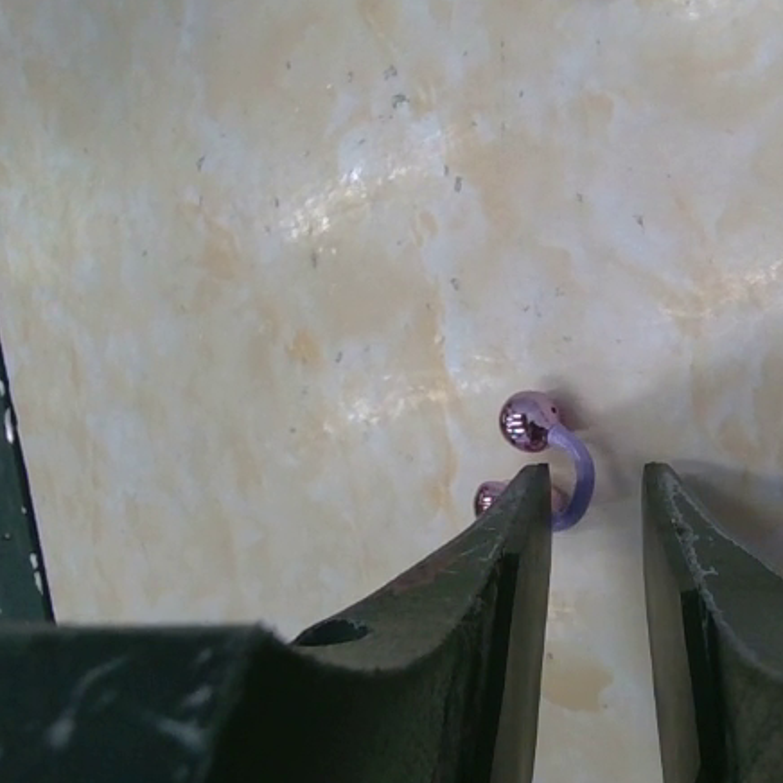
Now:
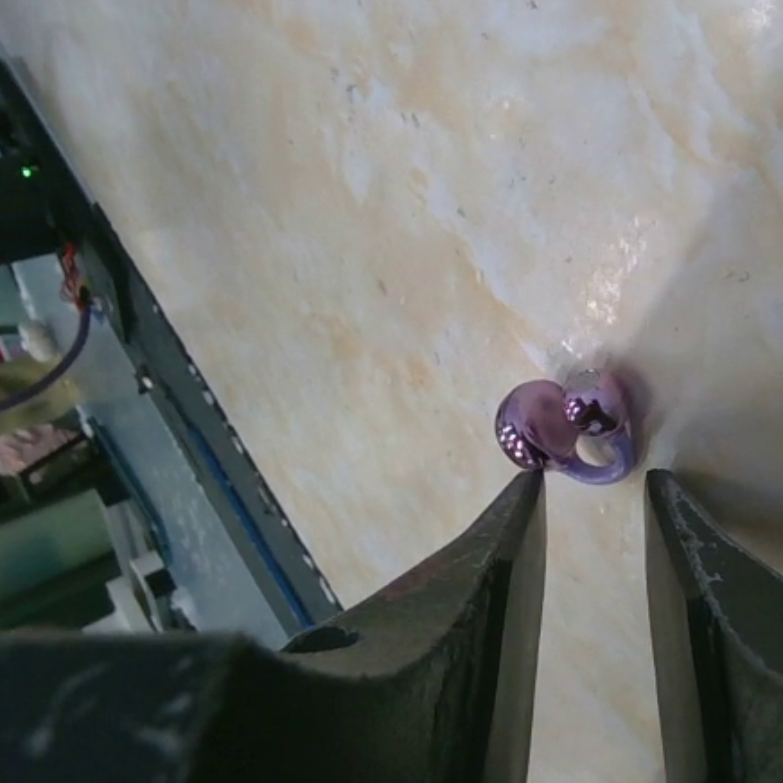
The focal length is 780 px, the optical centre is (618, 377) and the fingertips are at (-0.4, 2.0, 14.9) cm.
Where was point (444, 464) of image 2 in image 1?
[281, 438]
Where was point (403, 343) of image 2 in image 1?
[303, 316]
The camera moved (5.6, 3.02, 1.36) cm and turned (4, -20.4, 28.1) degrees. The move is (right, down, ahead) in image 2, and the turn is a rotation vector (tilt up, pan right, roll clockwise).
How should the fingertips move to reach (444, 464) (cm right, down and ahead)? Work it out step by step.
Match in image 1: (281, 438)
Lens distortion: small
Corrected for the turn = (281, 438) rotated by (-4, 20.4, -28.1) degrees = (641, 564)
Disparity in x = 641 − 444 = 197 px
Pixels from centre = 641 − 618 = 23 px
Depth = (focal length × move right − pixels from centre × move ahead) ÷ disparity = (780 × 5.6 − 23 × 1.36) ÷ 197 = (4368 − 31.28) ÷ 197 = 4336.72 ÷ 197 = 22.0 cm
Right of the camera = (x − centre x) × depth ÷ focal length = (444 − 618) × 22.0 ÷ 780 = -4.9 cm
Down from the camera = (y − centre y) × depth ÷ focal length = (464 − 377) × 22.0 ÷ 780 = 2.5 cm
Offset = (right, down, depth) − fingertips = (-4.9, 2.5, 22.0) − (-0.4, 2.0, 14.9) = (-4.5, 0.5, 7.1) cm
If I closed now, would that point be between the fingertips? no
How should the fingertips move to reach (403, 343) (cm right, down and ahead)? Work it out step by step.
Match in image 1: (303, 316)
Lens distortion: small
Corrected for the turn = (303, 316) rotated by (-4, 20.4, -28.1) degrees = (606, 452)
Disparity in x = 606 − 403 = 203 px
Pixels from centre = 606 − 618 = -12 px
Depth = (focal length × move right − pixels from centre × move ahead) ÷ disparity = (780 × 5.6 − (-12) × 1.36) ÷ 203 = (4368 − (-16.32)) ÷ 203 = 4384.32 ÷ 203 = 21.6 cm
Right of the camera = (x − centre x) × depth ÷ focal length = (403 − 618) × 21.6 ÷ 780 = -6.0 cm
Down from the camera = (y − centre y) × depth ÷ focal length = (343 − 377) × 21.6 ÷ 780 = -0.9 cm
Offset = (right, down, depth) − fingertips = (-6.0, -0.9, 21.6) − (-0.4, 2.0, 14.9) = (-5.6, -2.9, 6.7) cm
If I closed now, would that point be between the fingertips? no
